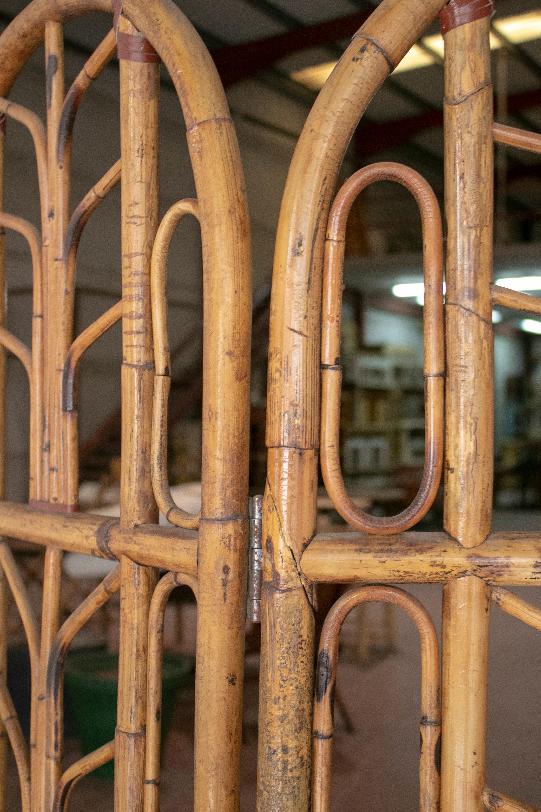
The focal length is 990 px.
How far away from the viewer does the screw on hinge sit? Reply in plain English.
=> Close to 0.744 metres.
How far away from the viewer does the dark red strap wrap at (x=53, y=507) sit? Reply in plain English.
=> Close to 0.866 metres.
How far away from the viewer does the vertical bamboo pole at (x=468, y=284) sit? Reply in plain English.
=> Close to 0.698 metres.
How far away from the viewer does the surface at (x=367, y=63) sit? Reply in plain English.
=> Close to 0.707 metres.
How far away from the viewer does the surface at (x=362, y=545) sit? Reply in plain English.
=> Close to 0.719 metres.
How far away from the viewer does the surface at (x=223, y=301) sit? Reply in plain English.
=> Close to 0.737 metres.
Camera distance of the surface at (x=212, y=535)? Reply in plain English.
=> The camera is 0.734 metres from the surface at (x=212, y=535).
